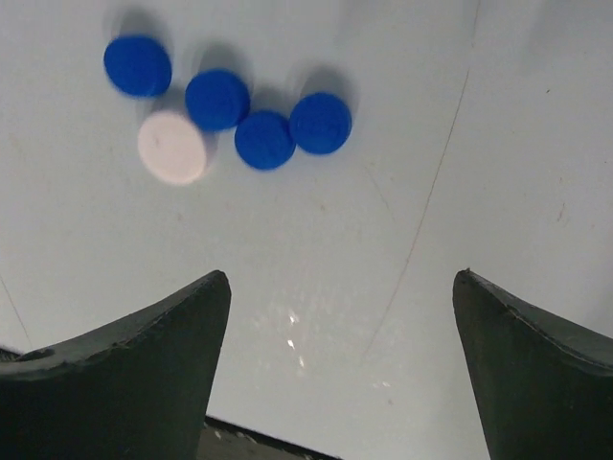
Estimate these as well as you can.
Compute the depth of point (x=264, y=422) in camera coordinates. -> about 311mm
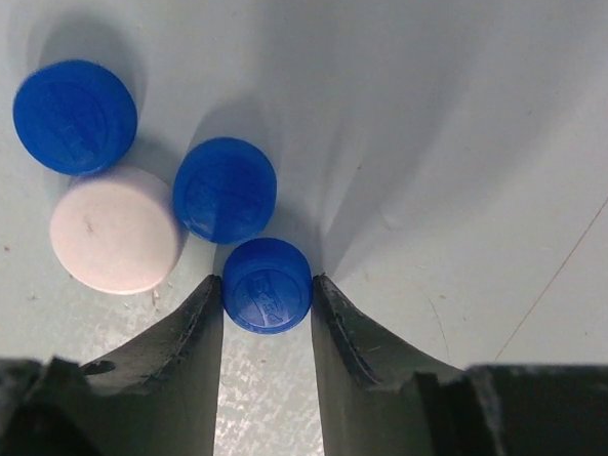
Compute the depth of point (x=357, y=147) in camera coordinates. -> about 133mm
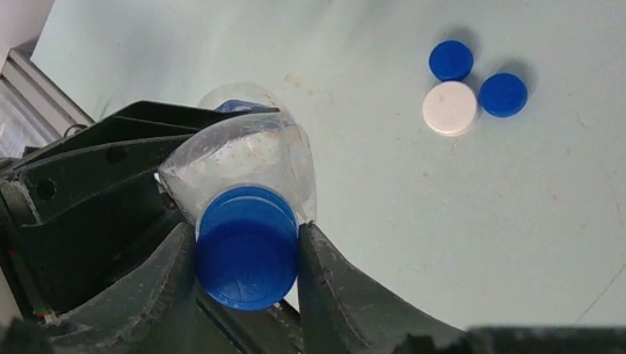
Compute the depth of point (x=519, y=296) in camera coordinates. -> about 363mm
